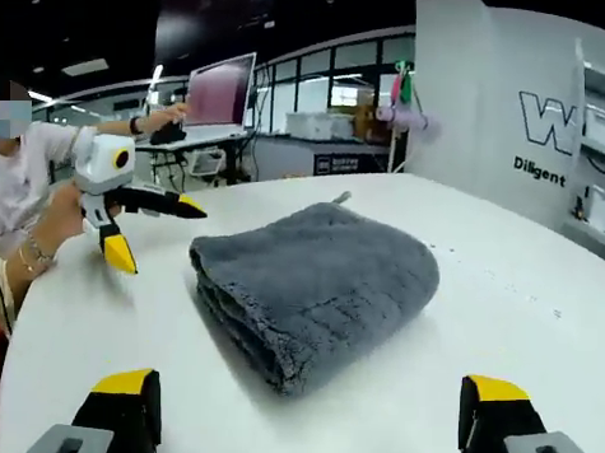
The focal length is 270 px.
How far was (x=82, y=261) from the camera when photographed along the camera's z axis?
0.301m

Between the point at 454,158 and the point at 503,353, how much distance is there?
2487 mm

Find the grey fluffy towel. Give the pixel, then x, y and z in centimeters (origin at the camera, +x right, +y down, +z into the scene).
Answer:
(316,288), at (0.9, 3.9, 16.5)

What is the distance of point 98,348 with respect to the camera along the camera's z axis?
170 mm

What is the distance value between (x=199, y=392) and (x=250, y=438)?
52mm

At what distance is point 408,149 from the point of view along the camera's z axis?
249.5cm

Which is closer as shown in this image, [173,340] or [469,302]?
[173,340]

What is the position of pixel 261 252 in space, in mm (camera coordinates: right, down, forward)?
(-34, 22, 224)

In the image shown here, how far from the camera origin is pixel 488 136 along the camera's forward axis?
75.78 inches

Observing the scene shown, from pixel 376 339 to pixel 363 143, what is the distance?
2.494 m

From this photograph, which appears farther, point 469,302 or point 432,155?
point 432,155

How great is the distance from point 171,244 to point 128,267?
147 millimetres

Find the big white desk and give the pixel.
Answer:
[544,320]

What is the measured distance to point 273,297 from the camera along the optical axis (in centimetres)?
15.7

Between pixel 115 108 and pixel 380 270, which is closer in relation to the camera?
pixel 380 270

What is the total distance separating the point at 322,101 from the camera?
170.38 inches

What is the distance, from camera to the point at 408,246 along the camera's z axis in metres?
0.221

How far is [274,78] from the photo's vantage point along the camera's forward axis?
515.7 centimetres

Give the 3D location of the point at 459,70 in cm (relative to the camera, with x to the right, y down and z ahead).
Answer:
(144.9, -152.1, 191.3)
